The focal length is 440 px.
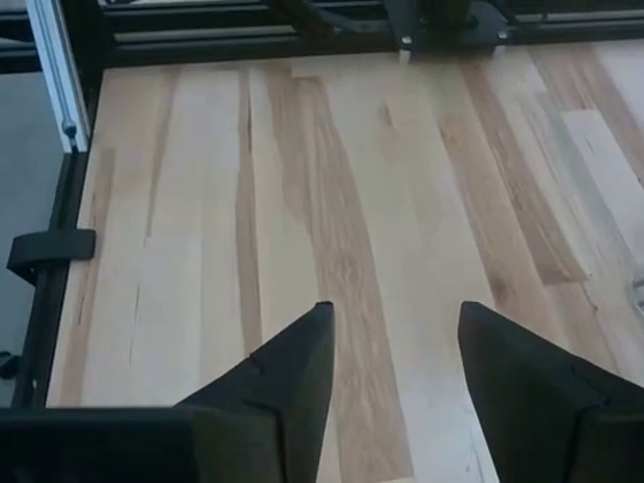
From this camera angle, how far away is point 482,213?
1.196ft

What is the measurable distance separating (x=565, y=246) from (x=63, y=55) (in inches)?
17.80

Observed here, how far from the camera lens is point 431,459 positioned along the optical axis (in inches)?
10.80

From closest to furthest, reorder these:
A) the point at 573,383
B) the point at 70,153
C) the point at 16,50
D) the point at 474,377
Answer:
the point at 573,383
the point at 474,377
the point at 70,153
the point at 16,50

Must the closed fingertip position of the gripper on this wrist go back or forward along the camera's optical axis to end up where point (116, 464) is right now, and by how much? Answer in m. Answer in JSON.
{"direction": "back", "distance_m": 0.070}

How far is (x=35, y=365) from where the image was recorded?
30.9 cm

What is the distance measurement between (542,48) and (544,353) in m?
0.508

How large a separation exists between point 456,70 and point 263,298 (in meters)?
0.316

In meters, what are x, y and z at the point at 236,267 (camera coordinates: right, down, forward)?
(-0.065, 0.020, 0.343)

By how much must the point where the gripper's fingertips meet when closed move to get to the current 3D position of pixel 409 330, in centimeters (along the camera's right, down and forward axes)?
(4.6, 4.7, 20.8)

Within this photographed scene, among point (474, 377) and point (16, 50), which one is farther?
point (16, 50)

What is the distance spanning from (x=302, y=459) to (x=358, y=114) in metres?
0.386

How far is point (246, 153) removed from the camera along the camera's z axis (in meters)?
0.399

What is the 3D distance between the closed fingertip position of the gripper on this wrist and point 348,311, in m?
0.219

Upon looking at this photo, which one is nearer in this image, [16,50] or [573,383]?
[573,383]

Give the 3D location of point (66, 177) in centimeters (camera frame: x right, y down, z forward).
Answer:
(-21.5, -5.4, 38.5)

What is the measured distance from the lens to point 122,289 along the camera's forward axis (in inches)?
13.21

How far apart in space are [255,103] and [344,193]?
0.443ft

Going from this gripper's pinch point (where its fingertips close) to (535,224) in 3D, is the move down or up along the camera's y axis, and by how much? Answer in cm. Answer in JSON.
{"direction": "up", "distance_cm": 3.3}

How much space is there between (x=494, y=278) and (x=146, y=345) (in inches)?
10.38

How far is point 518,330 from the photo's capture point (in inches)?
3.31

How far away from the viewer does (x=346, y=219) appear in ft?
1.193

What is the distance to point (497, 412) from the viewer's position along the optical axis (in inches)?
3.23

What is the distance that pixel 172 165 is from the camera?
15.44 inches

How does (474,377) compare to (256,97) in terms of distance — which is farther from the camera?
(256,97)

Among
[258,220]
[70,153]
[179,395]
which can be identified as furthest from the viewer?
[70,153]

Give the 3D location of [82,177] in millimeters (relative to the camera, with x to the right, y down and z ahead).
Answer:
(-203, -54, 386)
